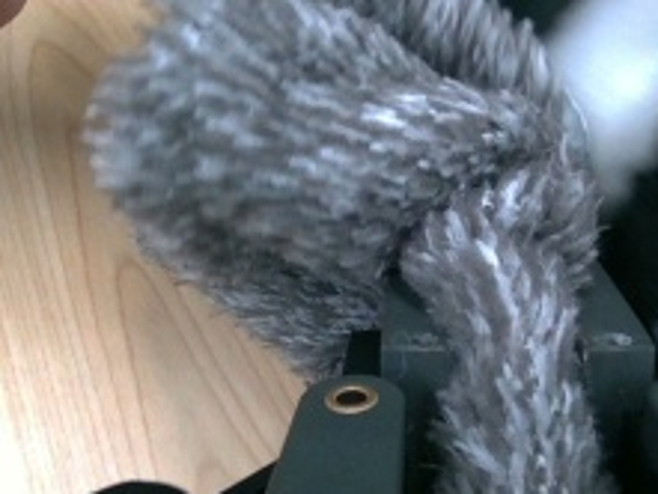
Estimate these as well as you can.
How far back from the spot at pixel (334, 474) is the grey fuzzy scarf at (329, 183) along the optical axis, in metres? Answer: 0.025 meters
distance from camera to the spot at pixel (427, 272), in metres? Answer: 0.083 meters
Work out how far the spot at pixel (486, 13) is from the camera's viewpoint. [metres] Answer: 0.080 meters
Work out how far the spot at pixel (486, 13) is from the grey fuzzy scarf at (329, 183). [metres] Answer: 0.029 meters
